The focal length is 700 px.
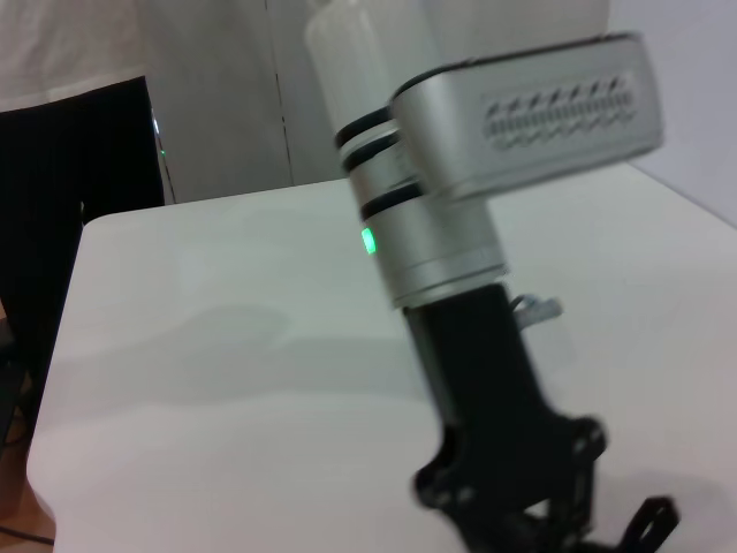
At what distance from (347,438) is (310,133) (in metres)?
1.757

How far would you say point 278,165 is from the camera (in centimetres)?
213.4

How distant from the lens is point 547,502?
0.297 metres

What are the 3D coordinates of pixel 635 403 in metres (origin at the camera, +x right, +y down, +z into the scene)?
(0.166, 0.081, 0.451)

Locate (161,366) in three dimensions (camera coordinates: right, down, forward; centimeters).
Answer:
(-15.6, 6.4, 51.0)

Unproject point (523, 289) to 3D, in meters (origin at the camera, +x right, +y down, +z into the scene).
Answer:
(0.121, 0.009, 0.572)

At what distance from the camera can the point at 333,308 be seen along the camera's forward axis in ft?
1.858

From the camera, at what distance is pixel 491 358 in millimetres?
294

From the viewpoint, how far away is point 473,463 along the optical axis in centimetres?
29.1

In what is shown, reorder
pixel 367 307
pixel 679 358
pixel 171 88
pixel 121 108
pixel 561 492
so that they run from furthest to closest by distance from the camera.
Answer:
pixel 171 88, pixel 121 108, pixel 367 307, pixel 679 358, pixel 561 492

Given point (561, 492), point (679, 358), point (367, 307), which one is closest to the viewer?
point (561, 492)

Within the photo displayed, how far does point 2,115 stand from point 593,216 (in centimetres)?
108.3

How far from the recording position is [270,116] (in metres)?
2.057

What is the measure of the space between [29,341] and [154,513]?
129.4 cm

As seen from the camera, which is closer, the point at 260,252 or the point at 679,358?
the point at 679,358

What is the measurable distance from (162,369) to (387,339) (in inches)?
6.51

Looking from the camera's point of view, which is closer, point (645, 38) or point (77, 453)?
point (77, 453)

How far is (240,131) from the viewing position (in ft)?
6.764

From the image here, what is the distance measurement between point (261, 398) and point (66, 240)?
3.807ft

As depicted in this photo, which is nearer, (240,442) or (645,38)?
(240,442)

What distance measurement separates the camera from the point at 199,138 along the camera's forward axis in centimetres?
205.1

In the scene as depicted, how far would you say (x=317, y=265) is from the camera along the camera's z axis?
627 mm

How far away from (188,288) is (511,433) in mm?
384
